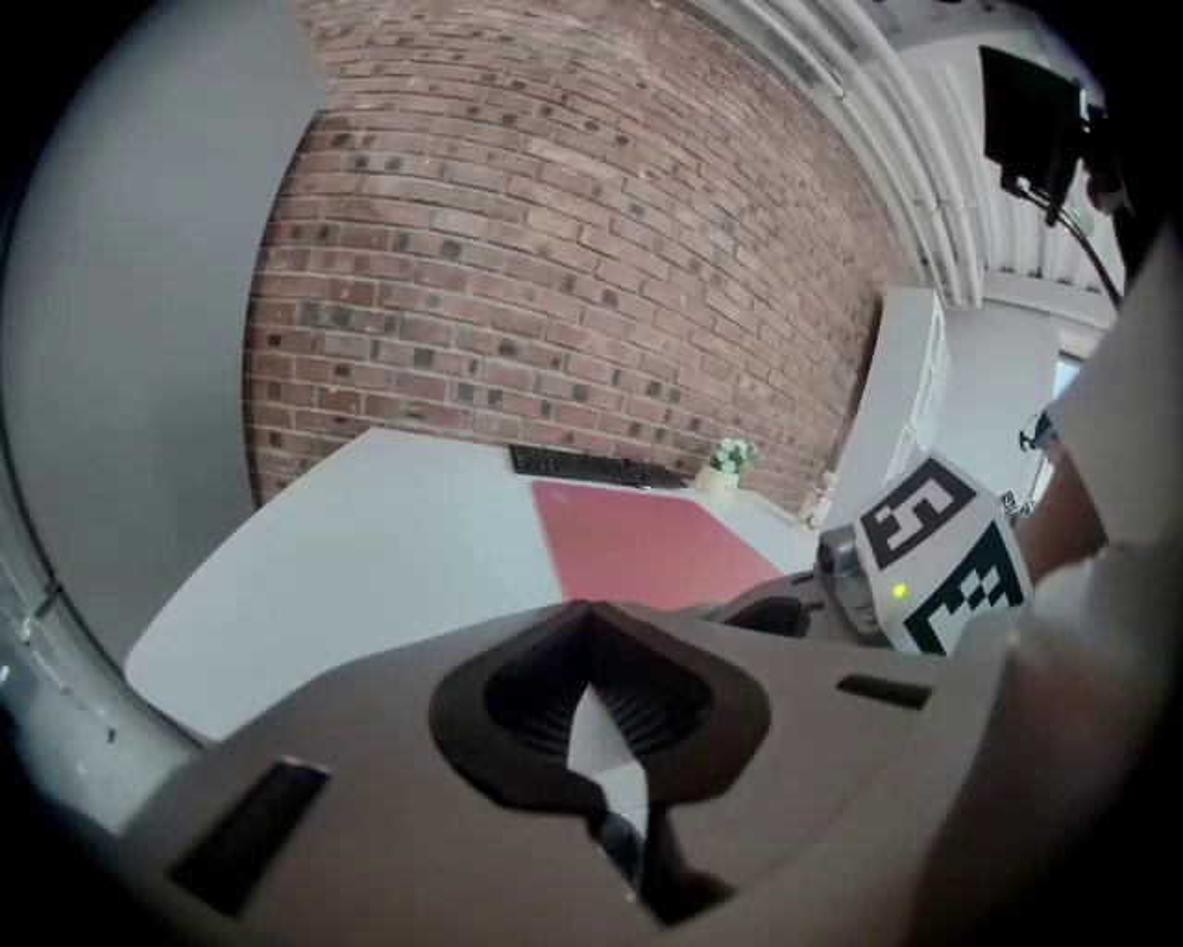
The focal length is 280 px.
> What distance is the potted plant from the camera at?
72.4 centimeters
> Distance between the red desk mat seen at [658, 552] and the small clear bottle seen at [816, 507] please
57.1 centimeters
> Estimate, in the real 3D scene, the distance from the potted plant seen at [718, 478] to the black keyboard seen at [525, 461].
51.5 centimeters
